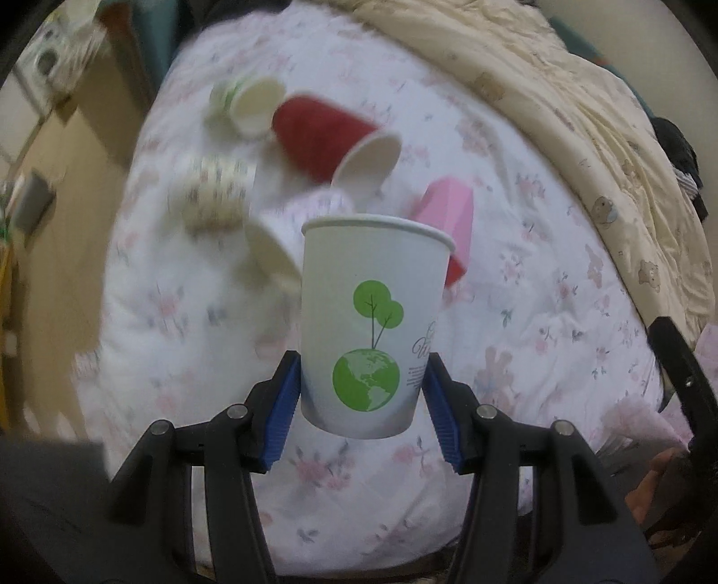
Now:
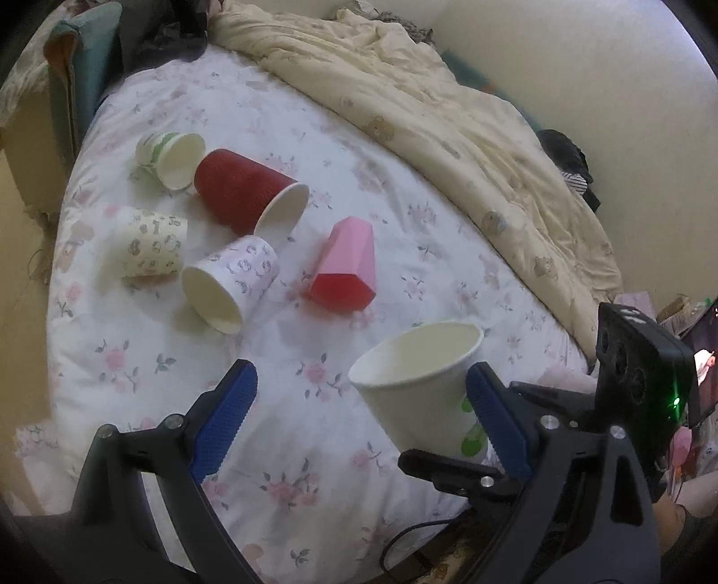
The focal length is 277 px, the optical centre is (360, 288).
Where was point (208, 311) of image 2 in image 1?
[271, 267]
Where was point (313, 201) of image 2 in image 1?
[409, 156]
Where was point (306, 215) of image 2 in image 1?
[398, 170]
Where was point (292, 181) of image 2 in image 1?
[379, 129]
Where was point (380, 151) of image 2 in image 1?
[488, 110]
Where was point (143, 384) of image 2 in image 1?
[191, 335]
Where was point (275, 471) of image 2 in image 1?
[309, 448]
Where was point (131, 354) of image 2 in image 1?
[184, 303]
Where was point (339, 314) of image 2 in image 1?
hidden
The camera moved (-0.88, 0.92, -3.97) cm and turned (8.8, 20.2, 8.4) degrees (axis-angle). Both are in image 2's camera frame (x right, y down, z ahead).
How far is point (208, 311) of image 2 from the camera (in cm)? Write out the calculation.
Match in image 1: (271, 267)
Lens distortion: too large to triangulate
Estimated depth ≈ 22.0 cm
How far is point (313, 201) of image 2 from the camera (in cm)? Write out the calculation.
Match in image 1: (409, 156)
Lens distortion: too large to triangulate
Estimated depth ≈ 36.4 cm
